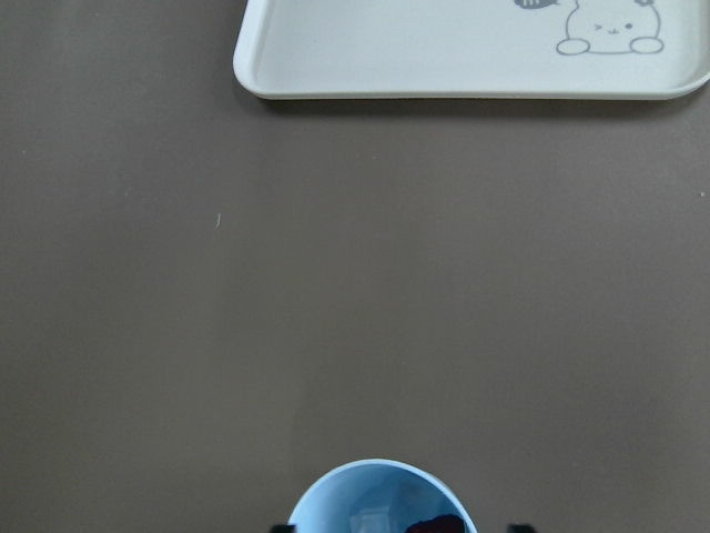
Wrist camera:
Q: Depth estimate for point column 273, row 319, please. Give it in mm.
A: Approximately 313 mm
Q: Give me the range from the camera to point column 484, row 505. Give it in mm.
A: Approximately 256 mm
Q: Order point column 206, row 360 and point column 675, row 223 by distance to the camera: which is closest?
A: Point column 675, row 223
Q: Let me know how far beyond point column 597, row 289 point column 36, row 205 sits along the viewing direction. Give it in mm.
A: Approximately 113 mm
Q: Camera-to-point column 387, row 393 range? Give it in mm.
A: Approximately 284 mm
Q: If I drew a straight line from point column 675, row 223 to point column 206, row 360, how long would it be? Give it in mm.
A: Approximately 277 mm
